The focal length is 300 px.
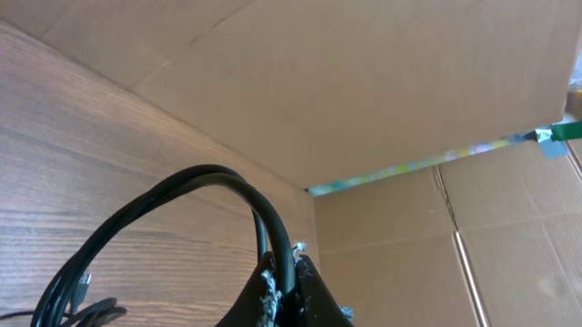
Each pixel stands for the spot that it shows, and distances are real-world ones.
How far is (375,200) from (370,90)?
475mm

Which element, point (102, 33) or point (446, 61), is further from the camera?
point (446, 61)

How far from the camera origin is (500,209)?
0.79 meters

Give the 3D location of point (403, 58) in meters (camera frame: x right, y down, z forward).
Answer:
(0.208, -0.197, 0.549)

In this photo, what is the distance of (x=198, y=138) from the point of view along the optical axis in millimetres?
701

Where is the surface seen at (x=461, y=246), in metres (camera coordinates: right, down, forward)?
(0.468, 0.228, 0.808)

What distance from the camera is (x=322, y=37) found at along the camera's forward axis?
499 millimetres

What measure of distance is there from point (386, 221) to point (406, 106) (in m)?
0.41

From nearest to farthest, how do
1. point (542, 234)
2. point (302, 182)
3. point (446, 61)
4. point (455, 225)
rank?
point (446, 61), point (542, 234), point (455, 225), point (302, 182)

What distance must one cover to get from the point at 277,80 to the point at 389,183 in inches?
22.95

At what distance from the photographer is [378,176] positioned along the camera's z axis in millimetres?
1011

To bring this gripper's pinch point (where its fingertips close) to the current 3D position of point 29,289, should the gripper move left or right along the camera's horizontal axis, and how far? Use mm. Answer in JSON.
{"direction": "left", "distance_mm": 328}

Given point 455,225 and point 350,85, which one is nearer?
point 350,85

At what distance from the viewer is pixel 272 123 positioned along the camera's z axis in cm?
71.3

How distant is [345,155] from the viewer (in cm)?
87.5

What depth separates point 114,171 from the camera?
0.50m

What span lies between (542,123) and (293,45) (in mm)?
717

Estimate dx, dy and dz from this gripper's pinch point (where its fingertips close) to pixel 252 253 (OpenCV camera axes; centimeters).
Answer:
(-9.8, 19.1, 64.3)

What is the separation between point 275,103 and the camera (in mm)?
644

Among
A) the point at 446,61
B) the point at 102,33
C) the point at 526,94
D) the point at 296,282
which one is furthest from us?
the point at 526,94

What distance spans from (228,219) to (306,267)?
65.3cm

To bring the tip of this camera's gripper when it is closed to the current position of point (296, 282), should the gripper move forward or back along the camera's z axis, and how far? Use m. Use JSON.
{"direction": "back", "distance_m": 0.017}

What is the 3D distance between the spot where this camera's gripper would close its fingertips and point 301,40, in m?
0.48

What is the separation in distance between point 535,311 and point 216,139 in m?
0.86

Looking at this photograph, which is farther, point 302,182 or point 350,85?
point 302,182

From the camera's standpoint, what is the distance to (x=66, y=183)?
0.44m

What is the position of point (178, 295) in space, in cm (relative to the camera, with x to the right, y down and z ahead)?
(-20.6, 24.0, 53.4)
